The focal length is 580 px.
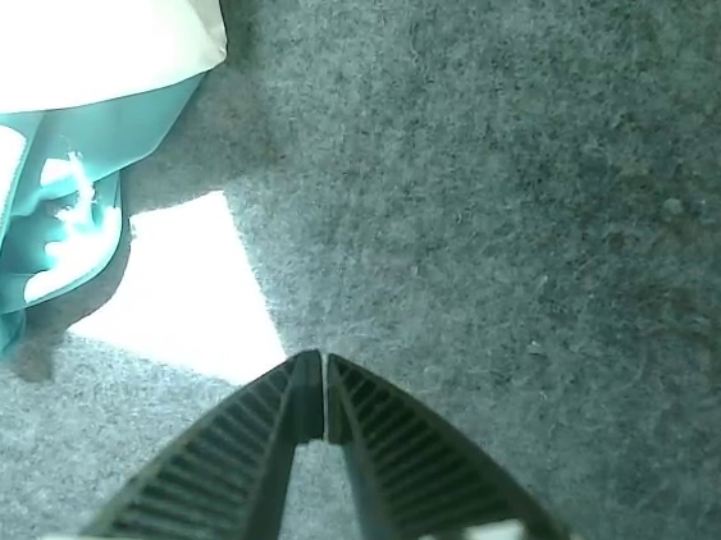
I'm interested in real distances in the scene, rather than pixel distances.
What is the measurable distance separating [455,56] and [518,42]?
2.6 cm

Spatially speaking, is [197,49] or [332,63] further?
[332,63]

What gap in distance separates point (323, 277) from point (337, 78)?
3.28 inches

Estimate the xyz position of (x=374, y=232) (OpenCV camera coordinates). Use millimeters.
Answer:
(6, -16, 247)

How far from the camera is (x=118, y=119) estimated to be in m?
0.220

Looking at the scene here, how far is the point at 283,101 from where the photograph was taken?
0.243 metres

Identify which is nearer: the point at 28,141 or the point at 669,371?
the point at 28,141

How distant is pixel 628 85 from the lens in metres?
0.239

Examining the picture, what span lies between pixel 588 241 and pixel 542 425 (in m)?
0.082

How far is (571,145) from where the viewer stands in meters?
0.241

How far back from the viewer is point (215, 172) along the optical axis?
247 millimetres

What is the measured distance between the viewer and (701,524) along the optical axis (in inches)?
10.02

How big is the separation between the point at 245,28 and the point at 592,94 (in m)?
0.146

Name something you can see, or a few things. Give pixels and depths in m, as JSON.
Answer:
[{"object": "teal shirt", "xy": [37, 246], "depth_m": 0.232}, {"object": "cream shirt", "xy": [74, 28], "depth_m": 0.181}]

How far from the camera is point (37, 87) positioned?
19.5 cm

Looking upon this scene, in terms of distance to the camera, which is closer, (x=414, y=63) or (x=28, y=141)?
(x=28, y=141)

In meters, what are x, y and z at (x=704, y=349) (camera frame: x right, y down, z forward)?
(0.146, 0.034, 0.247)

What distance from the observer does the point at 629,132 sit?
0.240 meters
